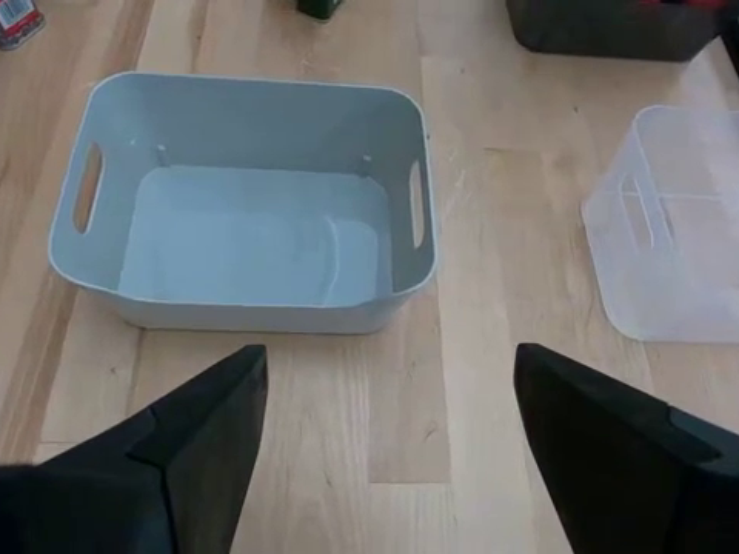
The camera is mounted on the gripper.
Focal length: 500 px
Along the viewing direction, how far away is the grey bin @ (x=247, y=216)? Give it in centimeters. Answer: About 34.4 centimeters from the camera.
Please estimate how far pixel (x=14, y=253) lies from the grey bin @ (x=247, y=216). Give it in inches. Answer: Close to 6.0 inches.
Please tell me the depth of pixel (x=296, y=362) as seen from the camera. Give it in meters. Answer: Estimated at 0.305 meters.
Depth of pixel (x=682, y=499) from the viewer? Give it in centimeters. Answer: 6.1 centimeters or so.
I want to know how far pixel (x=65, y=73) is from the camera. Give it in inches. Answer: Estimated at 14.9 inches.
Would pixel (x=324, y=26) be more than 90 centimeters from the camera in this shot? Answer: no
